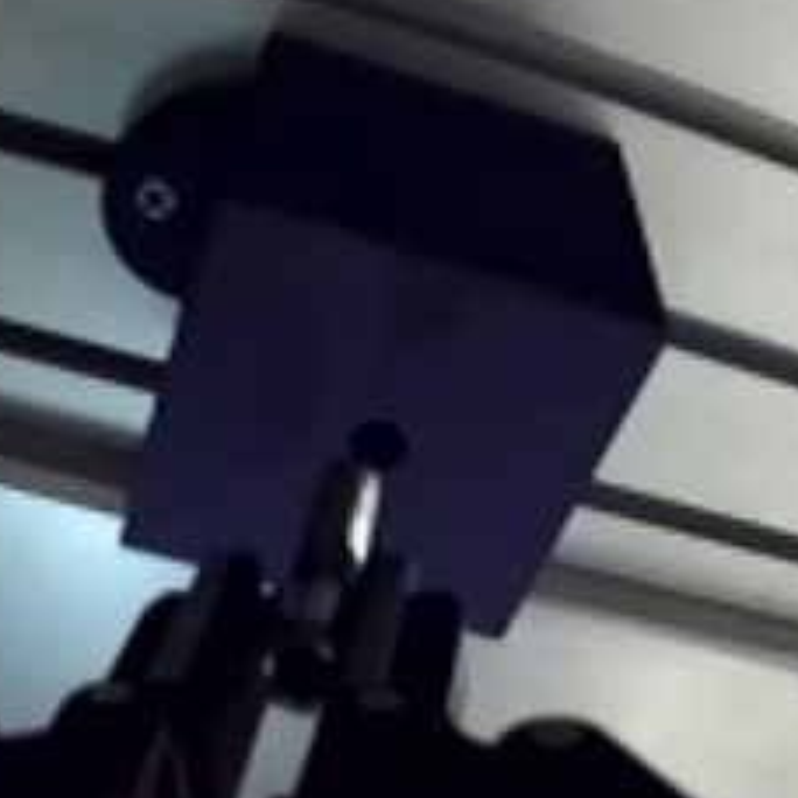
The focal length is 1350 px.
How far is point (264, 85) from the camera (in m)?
0.23
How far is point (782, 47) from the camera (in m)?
0.26
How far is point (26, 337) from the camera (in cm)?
28.9
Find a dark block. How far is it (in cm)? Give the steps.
Pixel: (421, 299)
Opposite edges: (195, 286), (620, 418)
Size in the image = sqrt((620 - 195)^2 + (418 - 286)^2) = 445 px
Actual size: about 7.2 cm
Depth = focal length * actual size / size in the image = 1350 * 7.2 / 445 = 21.8 cm
